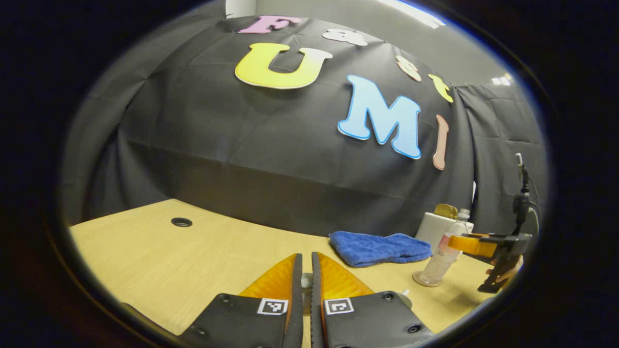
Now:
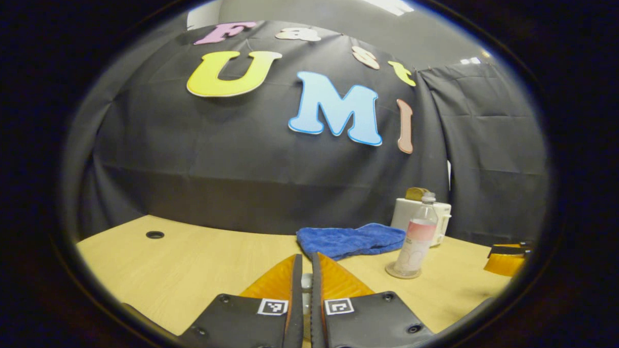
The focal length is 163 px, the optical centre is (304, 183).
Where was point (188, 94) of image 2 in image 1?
[235, 80]
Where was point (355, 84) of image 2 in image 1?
[401, 95]
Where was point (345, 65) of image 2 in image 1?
[390, 73]
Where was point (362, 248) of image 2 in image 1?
[393, 256]
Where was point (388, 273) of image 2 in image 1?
[414, 280]
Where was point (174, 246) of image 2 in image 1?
[201, 236]
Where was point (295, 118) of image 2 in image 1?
[344, 121]
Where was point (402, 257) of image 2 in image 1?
[430, 267]
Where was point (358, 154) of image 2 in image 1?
[398, 165]
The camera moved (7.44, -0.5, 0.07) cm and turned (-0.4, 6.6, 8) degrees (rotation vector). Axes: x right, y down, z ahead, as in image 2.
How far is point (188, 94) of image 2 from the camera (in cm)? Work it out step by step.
In image 1: (235, 80)
Lens distortion: too large to triangulate
Depth by eye ≈ 39.2 cm
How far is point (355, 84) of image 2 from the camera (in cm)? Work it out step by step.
In image 1: (401, 95)
Lens distortion: too large to triangulate
Depth by eye ≈ 58.5 cm
